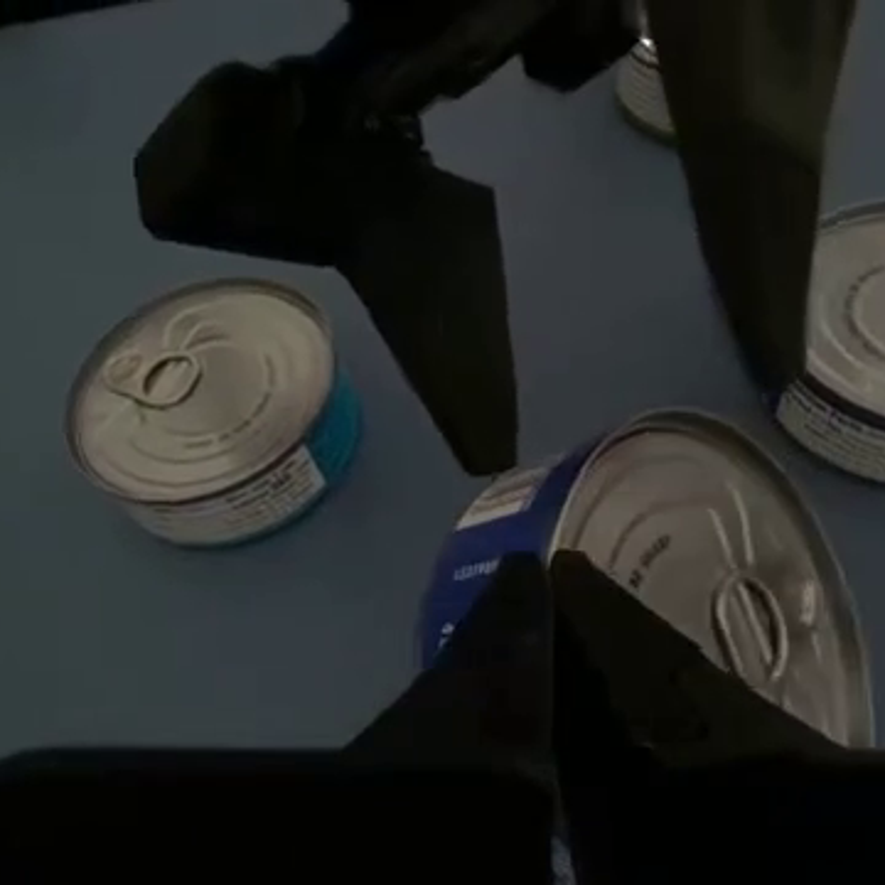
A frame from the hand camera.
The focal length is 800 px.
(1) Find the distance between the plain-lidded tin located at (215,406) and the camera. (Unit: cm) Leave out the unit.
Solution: 23.7
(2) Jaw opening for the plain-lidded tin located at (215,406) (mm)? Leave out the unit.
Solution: 79
